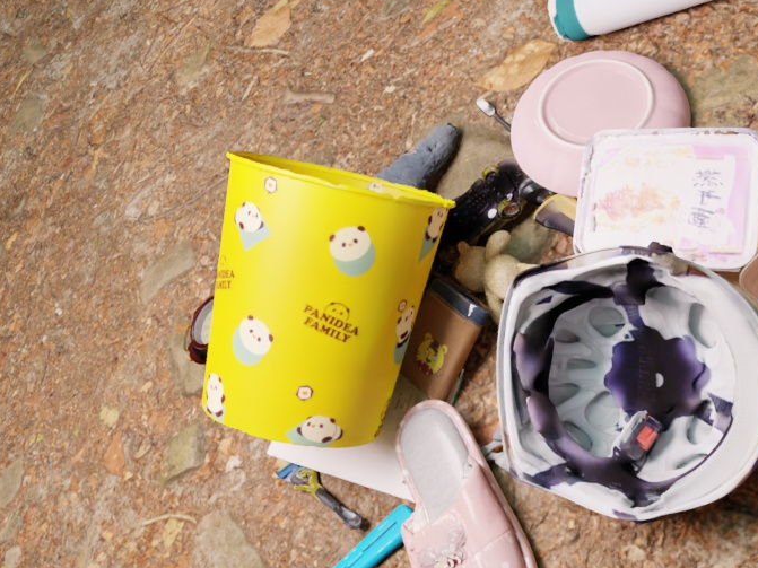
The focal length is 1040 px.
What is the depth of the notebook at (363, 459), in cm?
113.5
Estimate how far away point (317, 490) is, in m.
1.11
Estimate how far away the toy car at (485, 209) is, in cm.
115.7
